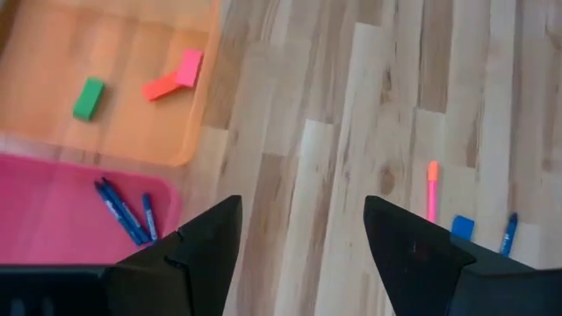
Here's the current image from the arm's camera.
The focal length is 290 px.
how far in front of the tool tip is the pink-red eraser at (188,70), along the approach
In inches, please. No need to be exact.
The pink-red eraser at (188,70): 10 in.
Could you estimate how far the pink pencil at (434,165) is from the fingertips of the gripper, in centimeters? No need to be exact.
I estimate 29 cm.
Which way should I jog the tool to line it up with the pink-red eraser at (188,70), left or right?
Easy: left.
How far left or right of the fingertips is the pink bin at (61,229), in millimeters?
It comes to 248 mm left.
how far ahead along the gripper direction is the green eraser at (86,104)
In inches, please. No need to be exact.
I'd say 9 in.
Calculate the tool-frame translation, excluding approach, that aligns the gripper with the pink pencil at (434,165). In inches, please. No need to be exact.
Move 7 in right and 3 in down.
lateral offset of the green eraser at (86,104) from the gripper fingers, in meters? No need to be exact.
0.23 m left, approximately.
